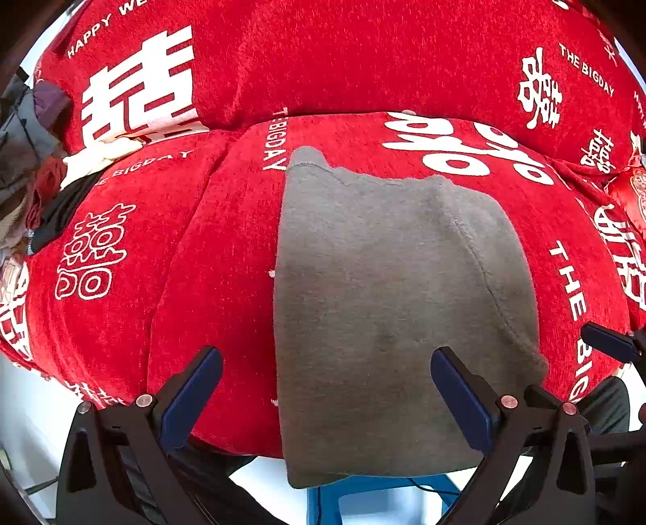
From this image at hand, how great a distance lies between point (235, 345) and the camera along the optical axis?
0.648ft

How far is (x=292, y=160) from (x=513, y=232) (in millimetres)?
213

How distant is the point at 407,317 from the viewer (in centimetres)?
15.2

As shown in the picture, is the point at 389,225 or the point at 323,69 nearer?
the point at 389,225

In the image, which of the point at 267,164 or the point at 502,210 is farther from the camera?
the point at 267,164

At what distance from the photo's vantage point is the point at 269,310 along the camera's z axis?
0.205m

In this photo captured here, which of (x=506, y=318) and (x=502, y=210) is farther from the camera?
(x=502, y=210)

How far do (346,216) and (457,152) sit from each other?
0.274 m

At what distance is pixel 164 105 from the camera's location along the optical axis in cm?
34.2

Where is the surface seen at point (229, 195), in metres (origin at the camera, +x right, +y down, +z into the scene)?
(-0.118, -0.098, 0.285)

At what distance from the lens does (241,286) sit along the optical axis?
0.713ft

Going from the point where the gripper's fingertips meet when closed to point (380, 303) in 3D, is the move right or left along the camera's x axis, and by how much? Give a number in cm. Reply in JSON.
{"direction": "right", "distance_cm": 3.7}

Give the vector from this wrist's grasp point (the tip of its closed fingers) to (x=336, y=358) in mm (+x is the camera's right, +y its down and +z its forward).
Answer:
(8, 16, 15)

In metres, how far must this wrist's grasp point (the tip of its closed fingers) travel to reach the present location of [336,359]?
0.023

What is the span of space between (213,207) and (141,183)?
19.6cm

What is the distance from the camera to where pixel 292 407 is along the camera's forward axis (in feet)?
0.460

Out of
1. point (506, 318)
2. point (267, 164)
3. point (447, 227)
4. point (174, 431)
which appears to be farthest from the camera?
point (267, 164)

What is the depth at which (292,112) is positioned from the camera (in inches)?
15.80

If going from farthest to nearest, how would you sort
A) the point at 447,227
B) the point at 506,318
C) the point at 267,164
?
the point at 267,164 > the point at 447,227 > the point at 506,318

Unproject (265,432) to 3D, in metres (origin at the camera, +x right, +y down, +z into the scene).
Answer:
(-0.050, 0.136, 0.180)

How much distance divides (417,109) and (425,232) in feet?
1.175

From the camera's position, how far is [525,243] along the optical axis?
22.0 centimetres

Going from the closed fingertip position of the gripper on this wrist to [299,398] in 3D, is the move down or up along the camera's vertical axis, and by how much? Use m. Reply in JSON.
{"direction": "down", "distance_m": 0.042}

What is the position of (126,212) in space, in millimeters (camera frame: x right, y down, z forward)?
(-301, -94, 285)

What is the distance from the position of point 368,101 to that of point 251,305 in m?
0.406

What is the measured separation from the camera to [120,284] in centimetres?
23.1

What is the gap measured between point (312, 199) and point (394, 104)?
34.5 cm
